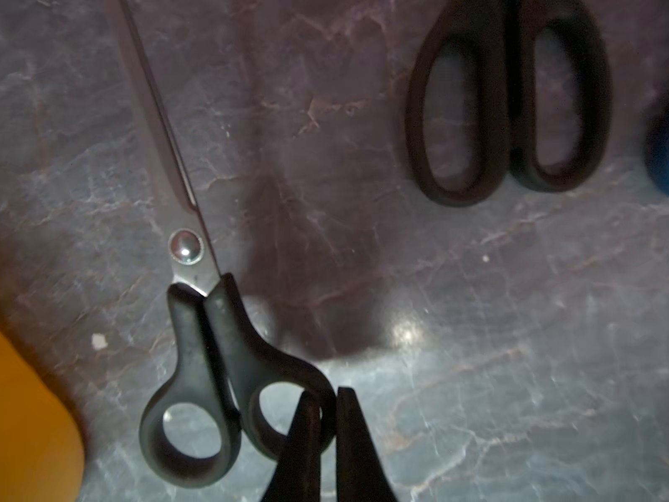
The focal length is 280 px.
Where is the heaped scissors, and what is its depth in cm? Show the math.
Position in the image: (497, 28)
Endpoints: (407, 102), (611, 102)
Span in the image = 611 − 407 = 204 px
Actual span ≈ 7.1 cm
Depth = focal length × actual span ÷ span in the image = 280 × 7.1 ÷ 204 = 9.7 cm
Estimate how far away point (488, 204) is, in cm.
11.0
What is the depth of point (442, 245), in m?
0.114
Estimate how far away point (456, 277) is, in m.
0.116
